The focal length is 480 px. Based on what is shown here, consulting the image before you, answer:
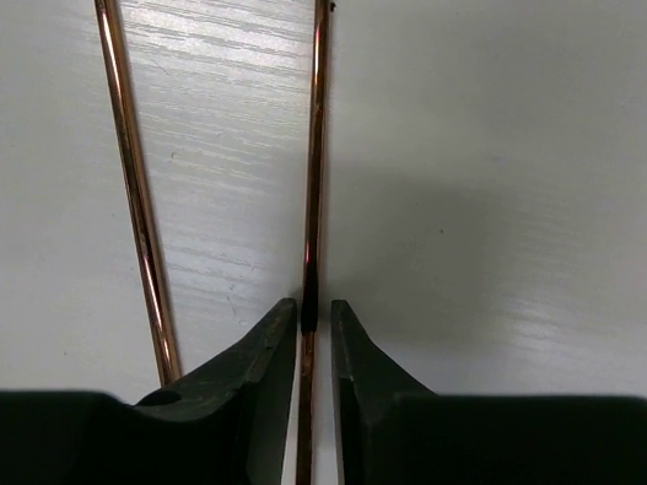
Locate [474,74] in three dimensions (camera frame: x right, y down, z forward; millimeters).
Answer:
(38, -43, 121)

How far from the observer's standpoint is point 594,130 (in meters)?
0.124

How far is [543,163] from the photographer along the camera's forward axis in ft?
0.420

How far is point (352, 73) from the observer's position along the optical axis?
0.123 metres

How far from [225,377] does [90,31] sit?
97mm

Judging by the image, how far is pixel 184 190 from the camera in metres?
0.138

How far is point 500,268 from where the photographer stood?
139 millimetres

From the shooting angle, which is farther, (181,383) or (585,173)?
(585,173)

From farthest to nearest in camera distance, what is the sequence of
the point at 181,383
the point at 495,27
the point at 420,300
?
1. the point at 420,300
2. the point at 495,27
3. the point at 181,383

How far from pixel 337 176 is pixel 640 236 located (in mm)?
87

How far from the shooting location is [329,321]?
0.149m

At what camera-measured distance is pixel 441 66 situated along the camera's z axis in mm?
121

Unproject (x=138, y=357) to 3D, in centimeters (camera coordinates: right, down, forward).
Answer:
(-6.1, 3.8, 15.9)

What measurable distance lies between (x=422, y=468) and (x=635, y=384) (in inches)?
6.07

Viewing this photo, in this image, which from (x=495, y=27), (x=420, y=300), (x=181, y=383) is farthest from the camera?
(x=420, y=300)

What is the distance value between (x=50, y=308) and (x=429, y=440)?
0.512 feet

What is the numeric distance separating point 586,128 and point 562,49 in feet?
0.069

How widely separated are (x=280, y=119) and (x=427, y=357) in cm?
8.5

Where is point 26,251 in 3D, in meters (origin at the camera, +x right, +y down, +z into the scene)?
(-0.091, 0.003, 0.148)

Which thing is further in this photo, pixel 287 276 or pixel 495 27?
pixel 287 276

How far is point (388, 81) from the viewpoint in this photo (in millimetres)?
124

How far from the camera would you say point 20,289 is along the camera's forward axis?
0.153m

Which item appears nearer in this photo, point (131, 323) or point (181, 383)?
point (181, 383)
